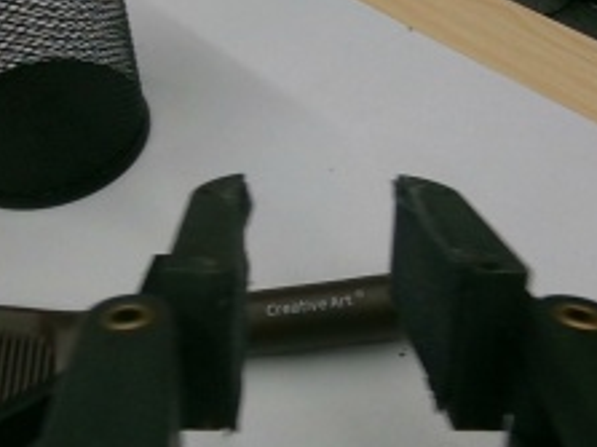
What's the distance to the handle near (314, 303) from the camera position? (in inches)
Roughly 6.7 inches.
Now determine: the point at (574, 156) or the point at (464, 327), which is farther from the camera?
The point at (574, 156).
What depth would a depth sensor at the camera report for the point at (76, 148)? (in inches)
Roughly 7.9 inches.
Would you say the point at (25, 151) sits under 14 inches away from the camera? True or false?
True.
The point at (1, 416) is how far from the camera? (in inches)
Roughly 2.6 inches.
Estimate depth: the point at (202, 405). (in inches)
Roughly 3.1 inches.
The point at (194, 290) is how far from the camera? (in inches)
Roughly 2.9 inches.
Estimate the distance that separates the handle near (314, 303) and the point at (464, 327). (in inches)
Roughly 3.7 inches.
